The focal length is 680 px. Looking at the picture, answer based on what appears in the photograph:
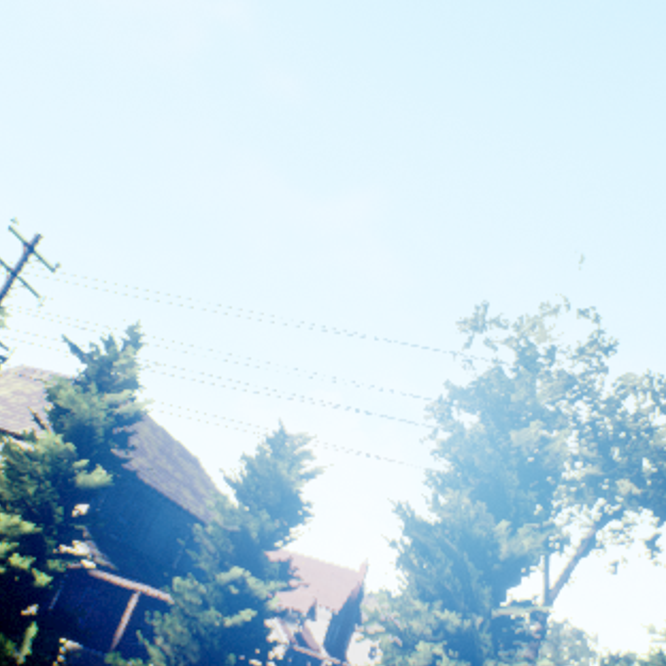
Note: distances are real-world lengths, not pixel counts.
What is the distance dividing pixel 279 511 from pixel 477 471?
500 centimetres

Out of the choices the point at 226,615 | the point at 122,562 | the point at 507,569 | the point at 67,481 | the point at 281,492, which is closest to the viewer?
the point at 507,569

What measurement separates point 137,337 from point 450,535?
33.4 ft

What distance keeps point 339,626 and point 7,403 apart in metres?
41.2

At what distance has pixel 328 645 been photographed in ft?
192

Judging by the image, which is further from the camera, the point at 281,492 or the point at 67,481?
the point at 67,481

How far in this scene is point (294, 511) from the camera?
16403 mm

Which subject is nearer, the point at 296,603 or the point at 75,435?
the point at 75,435

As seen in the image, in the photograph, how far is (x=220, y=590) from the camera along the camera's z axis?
586 inches

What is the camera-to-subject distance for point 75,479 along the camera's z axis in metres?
17.7

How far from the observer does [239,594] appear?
49.1 feet

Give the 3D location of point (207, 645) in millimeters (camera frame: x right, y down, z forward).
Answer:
(-2653, 6824, 14590)

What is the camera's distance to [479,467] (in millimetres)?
14874

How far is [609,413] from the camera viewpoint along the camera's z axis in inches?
1147

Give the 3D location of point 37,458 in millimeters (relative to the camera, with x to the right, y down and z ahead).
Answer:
(-7534, 3357, 18203)

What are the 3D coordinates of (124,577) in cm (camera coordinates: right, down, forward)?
(-764, 925, 2562)

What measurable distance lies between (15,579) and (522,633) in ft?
39.0

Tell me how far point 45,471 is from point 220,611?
5939 millimetres

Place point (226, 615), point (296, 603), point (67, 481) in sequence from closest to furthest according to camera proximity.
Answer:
point (226, 615)
point (67, 481)
point (296, 603)

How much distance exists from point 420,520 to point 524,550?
2.30 m

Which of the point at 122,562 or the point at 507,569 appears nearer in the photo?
the point at 507,569

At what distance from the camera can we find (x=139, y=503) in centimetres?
2823

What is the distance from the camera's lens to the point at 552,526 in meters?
15.0
